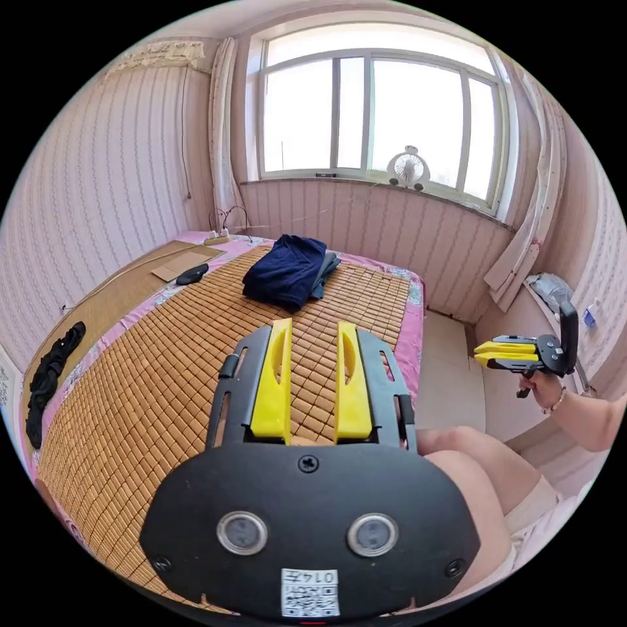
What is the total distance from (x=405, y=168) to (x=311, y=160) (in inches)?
33.95

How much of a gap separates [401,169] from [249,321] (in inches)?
54.30

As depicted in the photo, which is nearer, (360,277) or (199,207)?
(360,277)

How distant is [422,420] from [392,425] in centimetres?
108.8

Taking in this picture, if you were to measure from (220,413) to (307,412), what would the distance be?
1.092 feet

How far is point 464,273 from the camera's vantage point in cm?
114.2

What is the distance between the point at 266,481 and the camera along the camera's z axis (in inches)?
1.57

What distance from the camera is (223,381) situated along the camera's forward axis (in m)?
0.076

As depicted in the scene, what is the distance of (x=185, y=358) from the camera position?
0.444 m

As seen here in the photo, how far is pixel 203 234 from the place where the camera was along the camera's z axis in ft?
4.342

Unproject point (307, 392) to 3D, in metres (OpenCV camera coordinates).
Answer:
(-0.015, 0.164, 0.392)

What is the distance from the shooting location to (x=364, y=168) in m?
1.148

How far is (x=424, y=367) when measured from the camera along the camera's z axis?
108.8 cm

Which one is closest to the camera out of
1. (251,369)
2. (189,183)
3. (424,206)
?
(251,369)

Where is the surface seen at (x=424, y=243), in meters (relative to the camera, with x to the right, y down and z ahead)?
(0.828, -0.569, 1.180)

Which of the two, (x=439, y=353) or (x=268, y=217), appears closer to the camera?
(x=439, y=353)

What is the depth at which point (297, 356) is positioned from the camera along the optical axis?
1.526 feet

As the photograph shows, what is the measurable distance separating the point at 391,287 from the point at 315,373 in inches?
19.82

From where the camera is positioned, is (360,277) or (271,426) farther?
(360,277)

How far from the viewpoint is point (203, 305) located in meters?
0.623

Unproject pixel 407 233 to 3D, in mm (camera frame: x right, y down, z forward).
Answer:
(697, -646, 1198)

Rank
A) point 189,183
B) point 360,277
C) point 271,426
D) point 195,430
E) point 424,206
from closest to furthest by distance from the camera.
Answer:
point 271,426, point 195,430, point 360,277, point 424,206, point 189,183

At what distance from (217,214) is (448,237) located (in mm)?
2104
